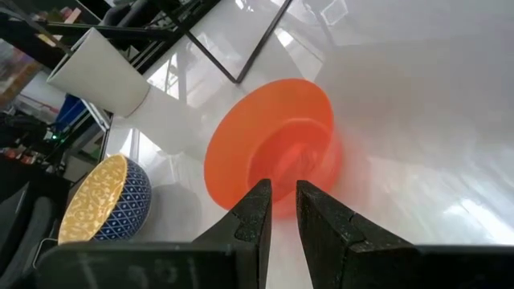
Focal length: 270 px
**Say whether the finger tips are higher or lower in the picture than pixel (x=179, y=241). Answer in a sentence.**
The finger tips are higher in the picture.

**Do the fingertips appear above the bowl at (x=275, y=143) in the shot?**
No.

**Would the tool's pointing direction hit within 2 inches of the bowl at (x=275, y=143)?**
Yes.

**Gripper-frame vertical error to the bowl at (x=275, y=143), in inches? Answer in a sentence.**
Shift 0.9 inches down.

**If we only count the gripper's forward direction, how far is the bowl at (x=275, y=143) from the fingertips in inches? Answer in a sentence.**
The bowl at (x=275, y=143) is 4.9 inches ahead.

